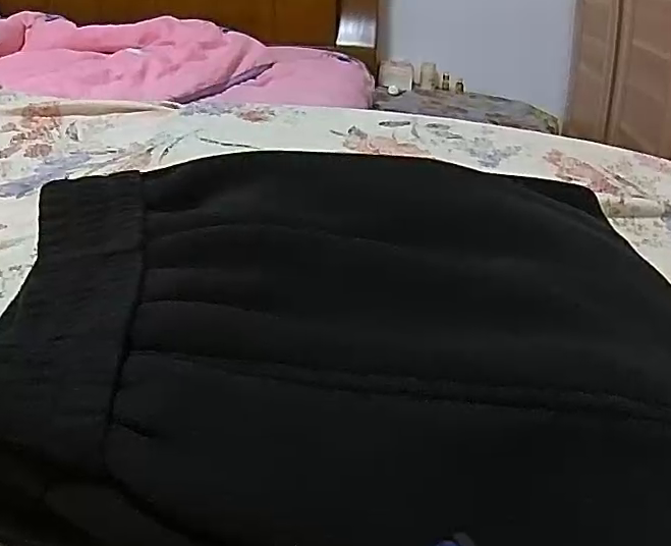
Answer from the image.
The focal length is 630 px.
(1) Does the gap between the lens and the black pants at [377, 371] exceed 85 millimeters? Write 1 for yes and 0 for no.
Solution: 1
(2) What distance is the surface at [172, 197] from the camera at (millimeters)? Reply in plain English.
Solution: The camera is 275 millimeters from the surface at [172, 197].
(3) I want to know how far the surface at [552, 127] is from the camera. I need it in millimeters. Reply in plain English.
Solution: Somewhere near 1673 millimeters.
(4) Distance from camera to the surface at [332, 230]: does it exceed 450 millimeters? Write 1 for yes and 0 for no.
Solution: 0
